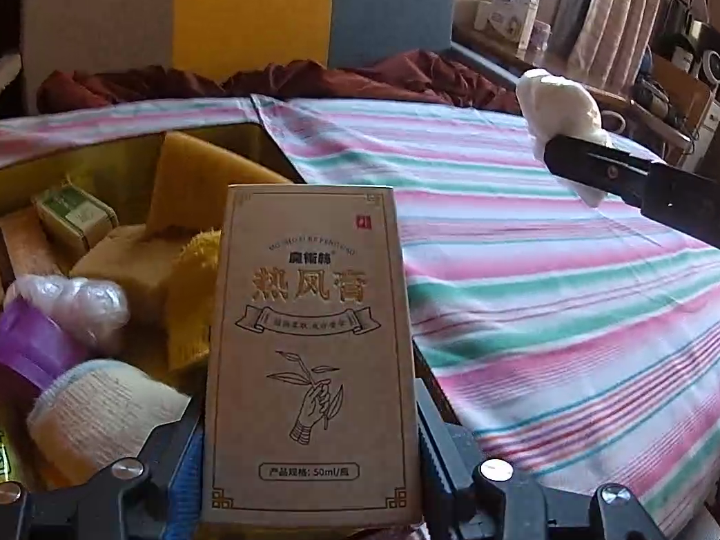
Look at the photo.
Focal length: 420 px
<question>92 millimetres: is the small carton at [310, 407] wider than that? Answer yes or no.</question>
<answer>no</answer>
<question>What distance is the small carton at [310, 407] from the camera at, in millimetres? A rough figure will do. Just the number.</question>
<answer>96</answer>
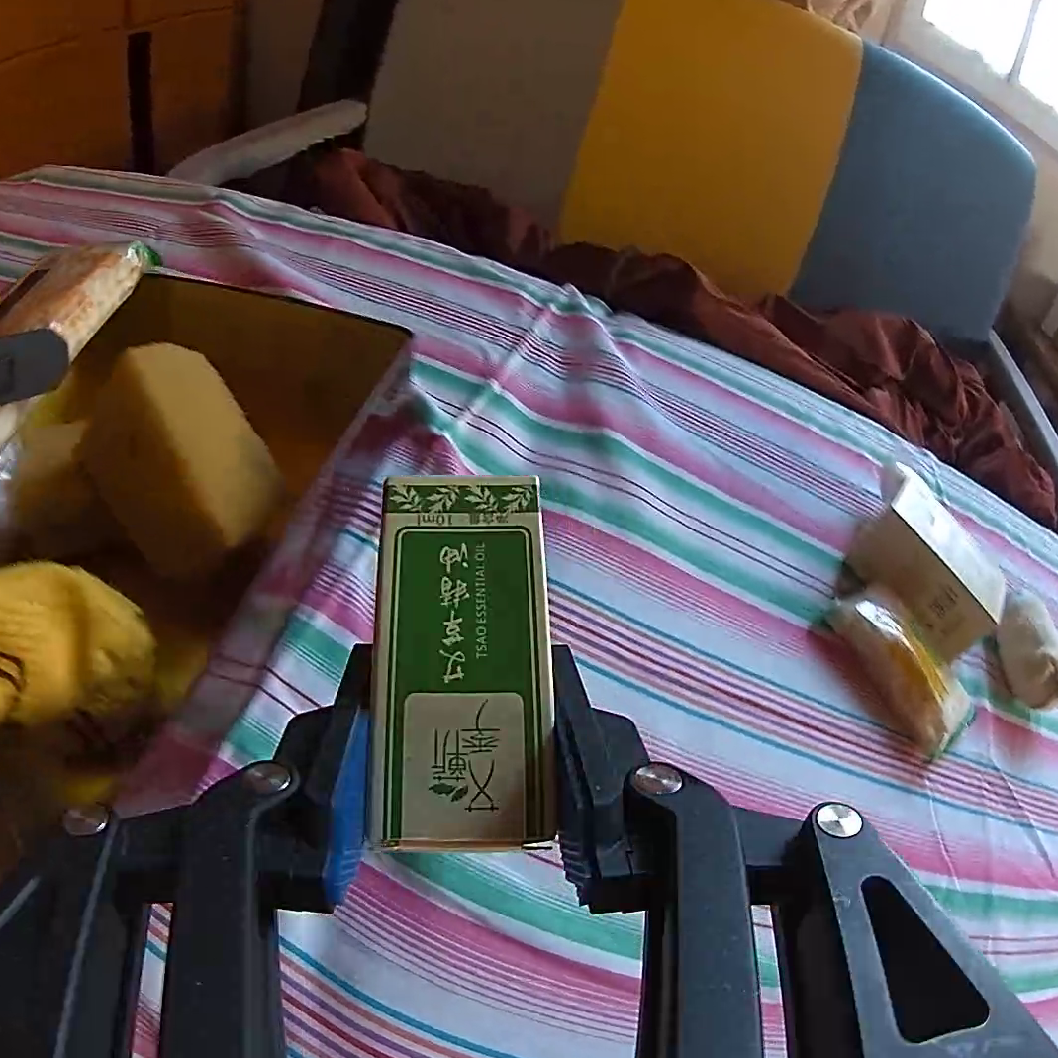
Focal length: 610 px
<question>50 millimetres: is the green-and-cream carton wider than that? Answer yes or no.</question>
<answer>no</answer>
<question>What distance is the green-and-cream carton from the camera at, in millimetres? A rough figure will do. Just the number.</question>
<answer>100</answer>
